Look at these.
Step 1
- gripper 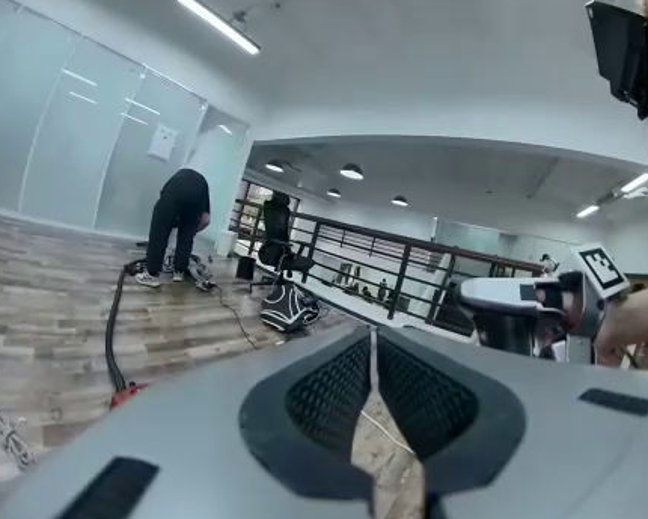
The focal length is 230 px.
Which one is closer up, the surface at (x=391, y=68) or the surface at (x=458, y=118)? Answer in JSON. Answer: {"value": "surface at (x=458, y=118)"}
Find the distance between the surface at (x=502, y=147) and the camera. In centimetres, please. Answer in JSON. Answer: {"value_cm": 166}
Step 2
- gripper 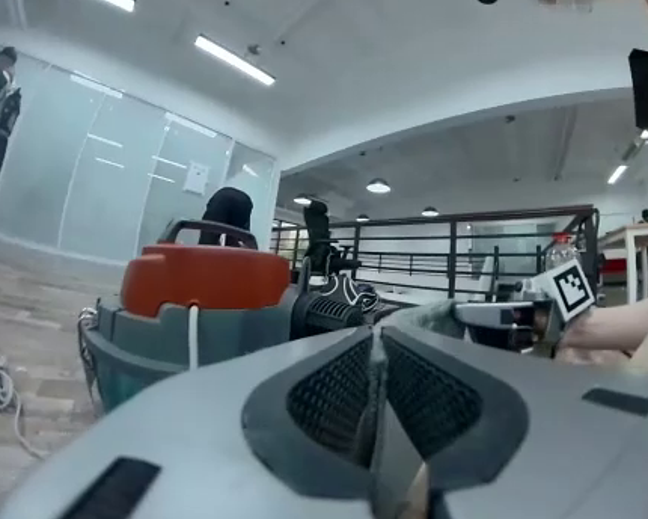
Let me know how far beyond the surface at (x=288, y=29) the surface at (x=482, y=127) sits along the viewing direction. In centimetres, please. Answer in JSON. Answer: {"value_cm": 99}
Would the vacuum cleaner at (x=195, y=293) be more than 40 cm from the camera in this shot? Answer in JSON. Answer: {"value": false}
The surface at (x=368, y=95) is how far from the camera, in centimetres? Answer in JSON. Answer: {"value_cm": 291}
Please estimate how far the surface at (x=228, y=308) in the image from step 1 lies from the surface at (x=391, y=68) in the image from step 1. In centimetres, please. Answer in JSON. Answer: {"value_cm": 346}
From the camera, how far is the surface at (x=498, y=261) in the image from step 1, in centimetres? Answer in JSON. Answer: {"value_cm": 173}
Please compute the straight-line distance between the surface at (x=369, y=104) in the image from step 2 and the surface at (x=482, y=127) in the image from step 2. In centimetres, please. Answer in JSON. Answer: {"value_cm": 273}
